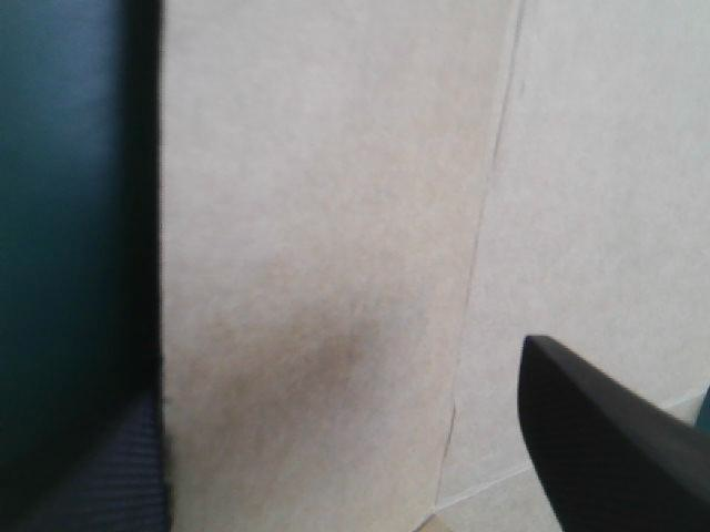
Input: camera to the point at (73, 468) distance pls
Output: 0.074 metres
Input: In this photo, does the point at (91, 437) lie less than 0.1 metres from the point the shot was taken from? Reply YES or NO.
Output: YES
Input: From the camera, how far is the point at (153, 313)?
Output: 0.117 metres
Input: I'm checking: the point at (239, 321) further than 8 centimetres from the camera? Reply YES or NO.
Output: YES
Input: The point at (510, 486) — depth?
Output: 0.213 metres
